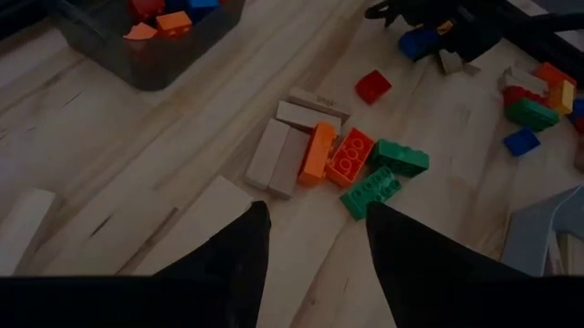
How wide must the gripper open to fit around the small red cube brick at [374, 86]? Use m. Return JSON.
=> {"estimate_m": 0.039}
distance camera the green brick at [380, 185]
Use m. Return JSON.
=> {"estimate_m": 0.321}
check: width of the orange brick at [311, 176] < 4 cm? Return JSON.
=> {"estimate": true}
